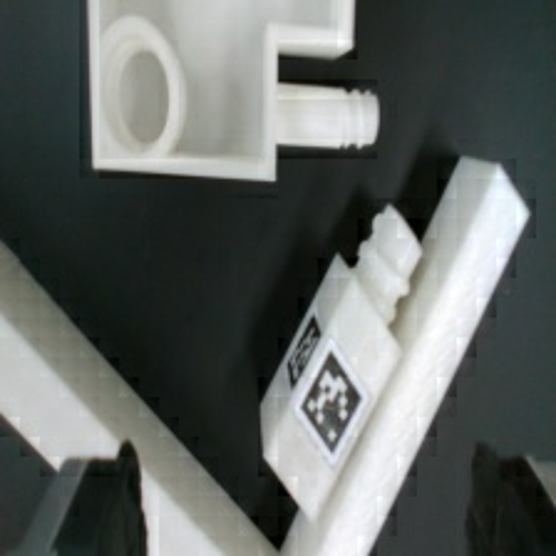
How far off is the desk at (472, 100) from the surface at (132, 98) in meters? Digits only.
0.164

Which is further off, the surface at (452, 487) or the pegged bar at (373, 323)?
surface at (452, 487)

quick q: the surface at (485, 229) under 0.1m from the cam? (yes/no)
No

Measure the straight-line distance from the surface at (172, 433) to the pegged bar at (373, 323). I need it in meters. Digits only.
0.105

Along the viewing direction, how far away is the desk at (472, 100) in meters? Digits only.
0.197

